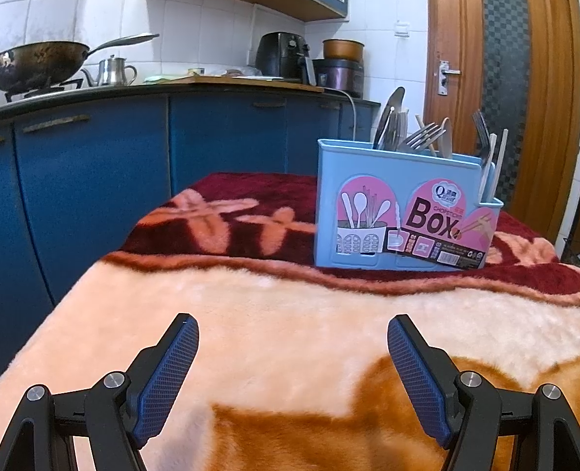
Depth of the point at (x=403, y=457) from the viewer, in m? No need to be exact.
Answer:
Its depth is about 0.11 m.
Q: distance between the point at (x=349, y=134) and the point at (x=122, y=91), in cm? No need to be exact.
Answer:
That's roughly 110 cm.
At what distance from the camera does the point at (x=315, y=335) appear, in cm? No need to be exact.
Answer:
Maybe 19 cm.
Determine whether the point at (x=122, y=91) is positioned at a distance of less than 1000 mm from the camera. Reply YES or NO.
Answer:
YES
